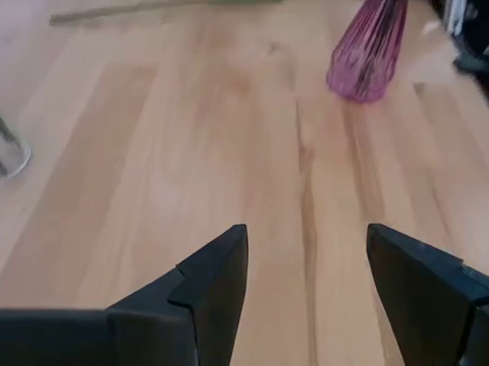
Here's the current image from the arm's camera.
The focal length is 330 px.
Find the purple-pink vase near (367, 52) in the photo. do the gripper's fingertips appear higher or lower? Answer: lower
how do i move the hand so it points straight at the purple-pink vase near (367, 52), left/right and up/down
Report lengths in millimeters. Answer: right by 76 and up by 69
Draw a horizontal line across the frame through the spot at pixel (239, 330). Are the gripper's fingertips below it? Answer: no
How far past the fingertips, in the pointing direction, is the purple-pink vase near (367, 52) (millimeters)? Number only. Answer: 240
